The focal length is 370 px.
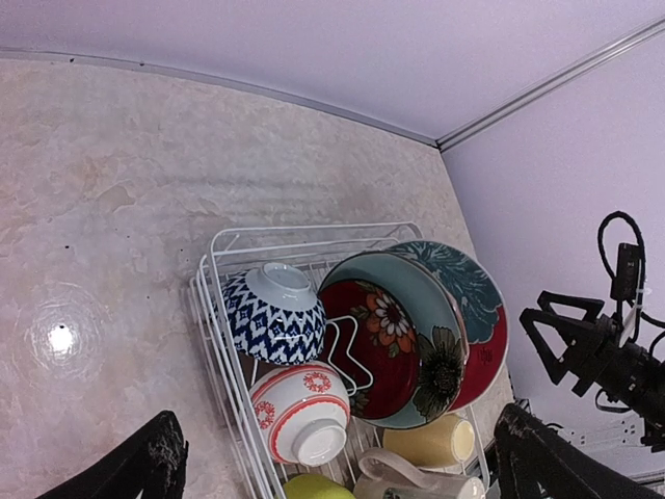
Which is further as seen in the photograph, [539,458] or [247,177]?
[247,177]

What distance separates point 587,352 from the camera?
0.27 meters

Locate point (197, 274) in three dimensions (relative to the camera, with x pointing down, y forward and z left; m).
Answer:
(0.022, 0.309, 0.119)

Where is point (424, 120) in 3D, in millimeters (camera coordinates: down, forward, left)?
(-318, 841, -222)

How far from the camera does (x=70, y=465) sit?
0.742 ft

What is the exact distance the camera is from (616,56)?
0.61 metres

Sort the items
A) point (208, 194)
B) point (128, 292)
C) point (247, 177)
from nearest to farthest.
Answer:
1. point (128, 292)
2. point (208, 194)
3. point (247, 177)

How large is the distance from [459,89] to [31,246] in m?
0.81

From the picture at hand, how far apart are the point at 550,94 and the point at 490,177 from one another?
0.28 m

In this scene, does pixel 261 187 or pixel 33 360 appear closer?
pixel 33 360

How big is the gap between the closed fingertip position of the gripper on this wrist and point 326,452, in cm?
23.8

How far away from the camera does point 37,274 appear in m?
0.27

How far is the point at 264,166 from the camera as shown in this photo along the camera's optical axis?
1.633ft

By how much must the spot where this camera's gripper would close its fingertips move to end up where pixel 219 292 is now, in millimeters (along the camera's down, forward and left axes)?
(-18, 175, 88)

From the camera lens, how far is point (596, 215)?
0.70 meters

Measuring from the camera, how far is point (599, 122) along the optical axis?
2.200 feet

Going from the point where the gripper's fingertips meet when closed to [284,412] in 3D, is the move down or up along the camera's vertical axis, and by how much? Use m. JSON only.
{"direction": "down", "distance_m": 0.084}

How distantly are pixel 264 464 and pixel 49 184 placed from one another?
0.34 m

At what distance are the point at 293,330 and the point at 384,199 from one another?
421 millimetres

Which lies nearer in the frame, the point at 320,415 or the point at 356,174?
the point at 320,415

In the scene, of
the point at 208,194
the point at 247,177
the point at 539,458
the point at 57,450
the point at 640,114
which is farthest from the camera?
the point at 640,114

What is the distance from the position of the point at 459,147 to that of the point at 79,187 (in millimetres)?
909

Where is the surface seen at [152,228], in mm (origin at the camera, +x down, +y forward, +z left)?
(-24, 362, 195)

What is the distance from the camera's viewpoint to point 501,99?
2.638 ft

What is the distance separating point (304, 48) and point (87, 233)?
1.346 ft

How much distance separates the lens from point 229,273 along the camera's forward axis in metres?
0.41

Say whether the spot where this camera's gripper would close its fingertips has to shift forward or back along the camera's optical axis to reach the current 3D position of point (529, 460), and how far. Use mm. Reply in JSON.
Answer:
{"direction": "back", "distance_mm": 22}
